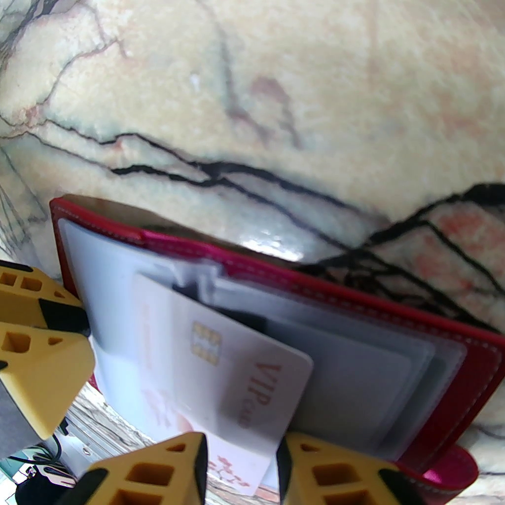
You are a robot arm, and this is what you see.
- Gripper vs the white credit card at pixel (236, 379) in the camera picture: move up or move down to point straight at it? Answer in a sentence.
- Head up to aim at the white credit card at pixel (236, 379).
- Checking: how far is the white credit card at pixel (236, 379) from my camera right now? No need to be exact. Answer in a sentence.
- I'd say 8 cm.
